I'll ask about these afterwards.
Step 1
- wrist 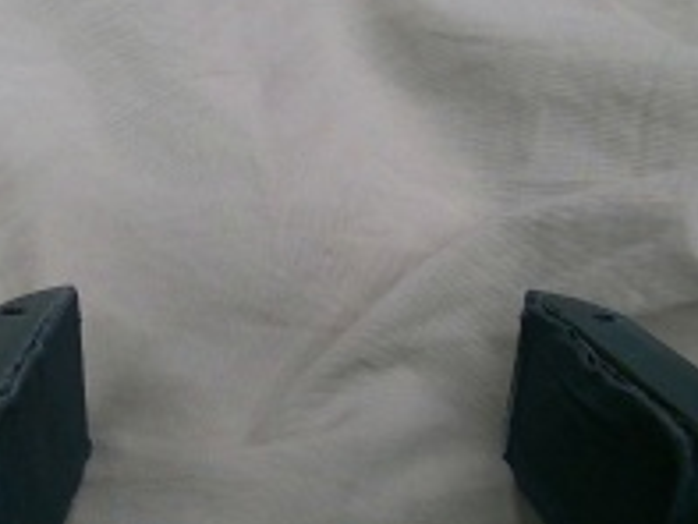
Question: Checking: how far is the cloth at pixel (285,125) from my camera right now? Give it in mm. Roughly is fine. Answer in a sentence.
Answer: By my estimate, the cloth at pixel (285,125) is 139mm from the camera.

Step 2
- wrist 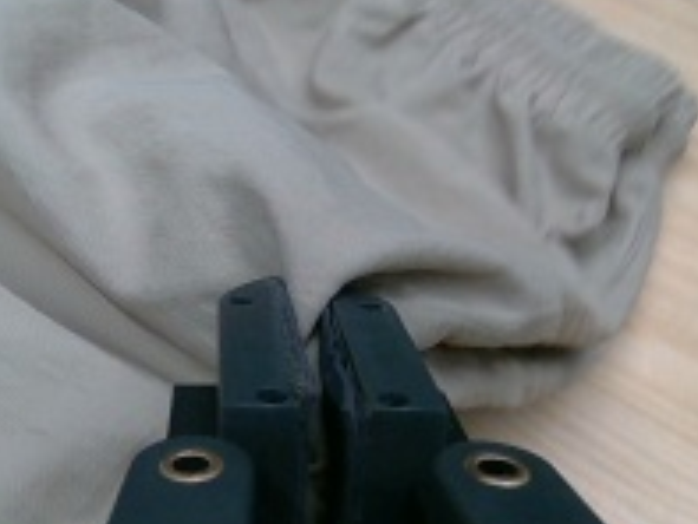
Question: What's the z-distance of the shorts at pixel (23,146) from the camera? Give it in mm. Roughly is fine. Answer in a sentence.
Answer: Measured from the camera, the shorts at pixel (23,146) are 115mm away.

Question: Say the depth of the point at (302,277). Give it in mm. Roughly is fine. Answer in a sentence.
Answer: Relative to the camera, the point at (302,277) sits at a depth of 105mm.

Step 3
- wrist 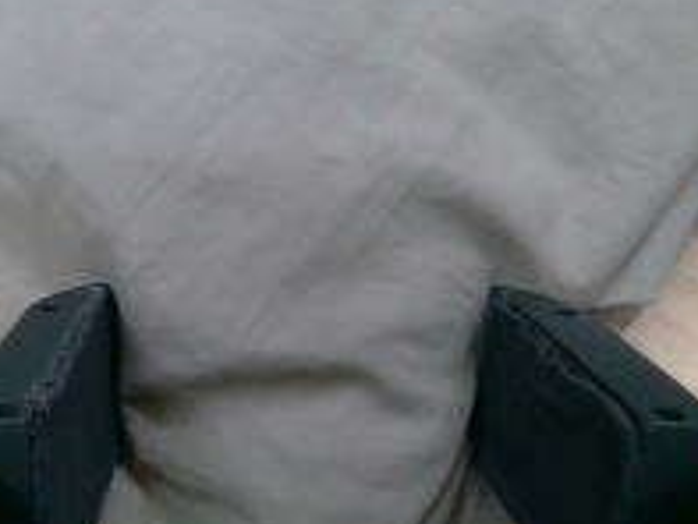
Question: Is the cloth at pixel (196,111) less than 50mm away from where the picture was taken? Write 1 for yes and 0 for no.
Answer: 0

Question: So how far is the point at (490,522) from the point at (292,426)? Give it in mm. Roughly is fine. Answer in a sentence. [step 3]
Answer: distance from the point at (490,522) to the point at (292,426) is roughly 25mm

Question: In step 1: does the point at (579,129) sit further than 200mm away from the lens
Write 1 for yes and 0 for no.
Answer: 0

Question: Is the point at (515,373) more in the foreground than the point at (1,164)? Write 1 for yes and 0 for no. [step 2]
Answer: 0

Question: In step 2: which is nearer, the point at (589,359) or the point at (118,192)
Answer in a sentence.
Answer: Between the point at (589,359) and the point at (118,192), the one that comes first in depth is the point at (118,192).

